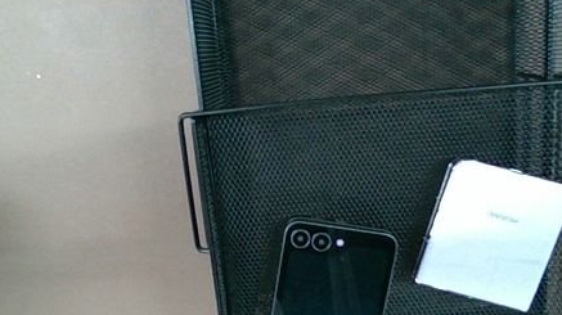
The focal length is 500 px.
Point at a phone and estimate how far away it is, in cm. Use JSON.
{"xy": [336, 264], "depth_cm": 31.0}
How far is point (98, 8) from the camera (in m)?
0.417
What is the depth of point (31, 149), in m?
0.445
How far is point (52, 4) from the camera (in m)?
0.417
